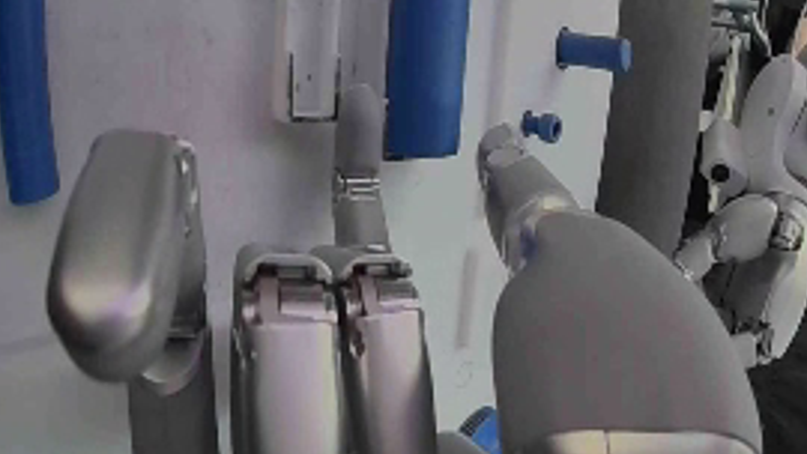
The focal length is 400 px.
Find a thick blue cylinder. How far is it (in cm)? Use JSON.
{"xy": [428, 10], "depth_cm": 12.9}
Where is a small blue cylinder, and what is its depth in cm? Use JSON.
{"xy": [575, 49], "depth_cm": 21.7}
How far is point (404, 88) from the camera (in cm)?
13.6
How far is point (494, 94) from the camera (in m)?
0.200
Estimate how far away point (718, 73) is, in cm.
136.3
